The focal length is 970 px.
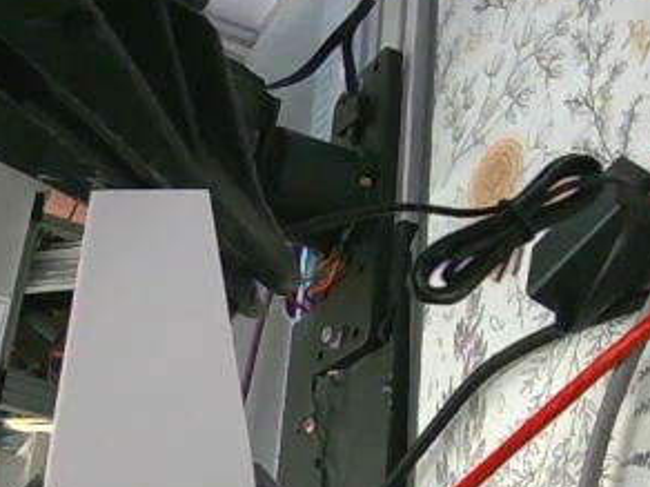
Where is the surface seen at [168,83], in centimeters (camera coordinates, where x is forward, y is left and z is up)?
(23.6, 3.9, 3.9)

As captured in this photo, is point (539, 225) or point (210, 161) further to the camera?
point (539, 225)

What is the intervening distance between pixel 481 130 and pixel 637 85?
0.347 feet

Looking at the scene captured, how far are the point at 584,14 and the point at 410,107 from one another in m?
0.135

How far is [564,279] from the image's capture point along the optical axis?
364 mm

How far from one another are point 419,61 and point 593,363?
278mm

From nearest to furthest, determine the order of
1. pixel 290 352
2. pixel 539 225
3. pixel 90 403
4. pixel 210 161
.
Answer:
pixel 90 403, pixel 210 161, pixel 539 225, pixel 290 352

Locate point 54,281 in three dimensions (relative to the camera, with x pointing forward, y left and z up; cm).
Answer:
(252.7, 73.1, -10.0)

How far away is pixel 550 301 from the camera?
14.79 inches

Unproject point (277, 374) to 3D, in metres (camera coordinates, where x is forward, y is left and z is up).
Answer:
(0.636, 0.033, -0.087)

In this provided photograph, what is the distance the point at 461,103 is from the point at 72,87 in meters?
0.348

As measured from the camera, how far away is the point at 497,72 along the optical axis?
0.509 m

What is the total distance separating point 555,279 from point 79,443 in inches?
11.24

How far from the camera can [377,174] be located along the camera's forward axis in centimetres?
56.9

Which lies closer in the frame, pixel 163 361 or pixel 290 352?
pixel 163 361

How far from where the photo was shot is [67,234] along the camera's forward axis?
248.8 cm

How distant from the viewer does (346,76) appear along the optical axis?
62.6 cm

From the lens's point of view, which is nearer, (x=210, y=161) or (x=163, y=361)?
(x=163, y=361)

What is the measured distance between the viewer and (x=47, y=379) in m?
2.355

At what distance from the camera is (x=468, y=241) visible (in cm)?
42.6

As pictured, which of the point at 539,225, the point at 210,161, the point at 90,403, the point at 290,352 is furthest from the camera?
the point at 290,352

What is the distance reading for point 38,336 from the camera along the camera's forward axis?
2.686 m

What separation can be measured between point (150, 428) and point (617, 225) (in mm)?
267
